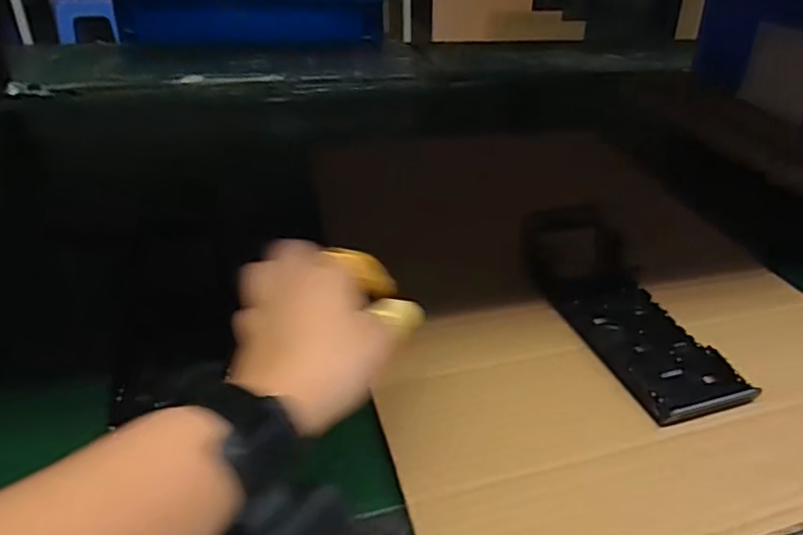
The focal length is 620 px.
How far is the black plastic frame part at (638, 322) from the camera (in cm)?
46.8
